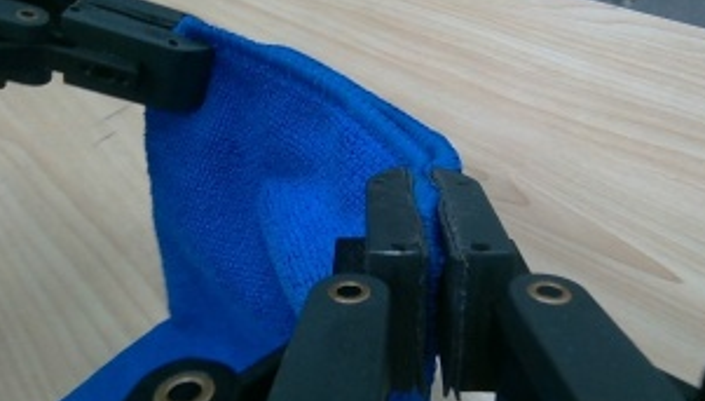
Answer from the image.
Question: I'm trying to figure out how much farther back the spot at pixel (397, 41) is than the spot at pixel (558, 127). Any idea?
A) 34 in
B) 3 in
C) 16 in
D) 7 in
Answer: B)

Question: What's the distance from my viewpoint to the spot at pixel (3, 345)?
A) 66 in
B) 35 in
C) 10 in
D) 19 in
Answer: C)

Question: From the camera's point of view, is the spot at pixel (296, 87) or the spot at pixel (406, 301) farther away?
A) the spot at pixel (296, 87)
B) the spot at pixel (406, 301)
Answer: A)

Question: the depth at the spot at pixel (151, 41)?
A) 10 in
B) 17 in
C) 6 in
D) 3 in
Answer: C)

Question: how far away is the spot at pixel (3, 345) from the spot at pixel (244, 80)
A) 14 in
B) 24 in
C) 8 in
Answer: C)

